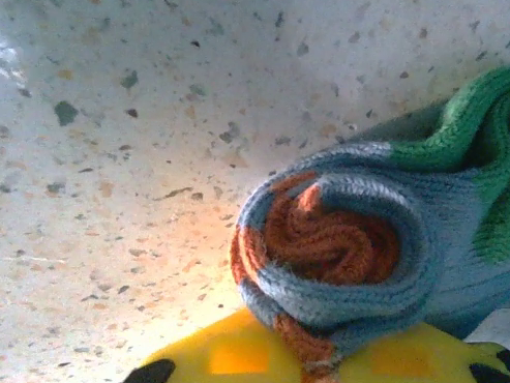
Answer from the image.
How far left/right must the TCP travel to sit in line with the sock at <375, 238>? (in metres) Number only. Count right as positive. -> 0.011
